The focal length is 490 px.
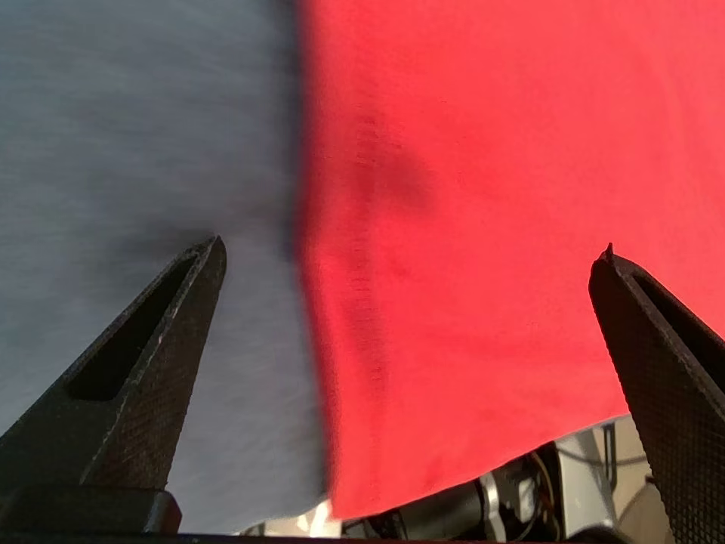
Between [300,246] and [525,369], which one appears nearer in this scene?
[300,246]

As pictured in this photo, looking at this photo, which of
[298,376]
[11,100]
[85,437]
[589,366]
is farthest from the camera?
[589,366]

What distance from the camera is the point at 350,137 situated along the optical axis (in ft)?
0.427

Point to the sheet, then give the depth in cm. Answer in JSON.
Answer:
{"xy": [74, 150], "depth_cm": 10.7}

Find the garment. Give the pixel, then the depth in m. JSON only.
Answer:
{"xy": [527, 188], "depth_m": 0.161}

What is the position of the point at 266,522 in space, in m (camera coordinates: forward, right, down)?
(0.169, -0.033, 0.087)

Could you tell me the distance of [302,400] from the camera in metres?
0.146

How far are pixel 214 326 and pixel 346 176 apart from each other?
52 mm

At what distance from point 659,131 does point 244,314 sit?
165 mm

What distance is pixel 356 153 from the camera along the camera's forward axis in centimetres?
13.2

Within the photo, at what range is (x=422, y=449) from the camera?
17.5 centimetres

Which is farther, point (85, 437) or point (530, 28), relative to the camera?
point (530, 28)

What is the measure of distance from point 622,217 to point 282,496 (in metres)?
0.159

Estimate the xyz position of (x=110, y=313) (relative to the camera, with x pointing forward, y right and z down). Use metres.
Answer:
(0.117, -0.060, 0.010)

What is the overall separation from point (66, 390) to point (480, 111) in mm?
127

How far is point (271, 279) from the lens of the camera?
13.1 centimetres

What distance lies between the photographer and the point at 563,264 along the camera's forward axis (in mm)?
175

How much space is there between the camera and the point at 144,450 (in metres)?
0.080

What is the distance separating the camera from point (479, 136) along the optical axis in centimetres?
14.9
